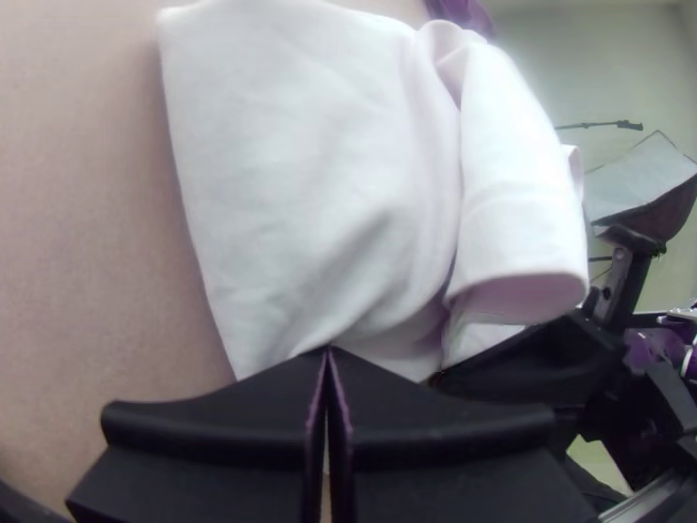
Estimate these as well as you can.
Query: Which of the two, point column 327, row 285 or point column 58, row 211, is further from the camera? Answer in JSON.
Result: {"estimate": "point column 327, row 285"}
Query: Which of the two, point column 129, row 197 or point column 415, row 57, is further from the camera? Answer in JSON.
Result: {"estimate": "point column 415, row 57"}
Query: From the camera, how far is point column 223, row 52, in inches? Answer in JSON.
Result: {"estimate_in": 3.1}
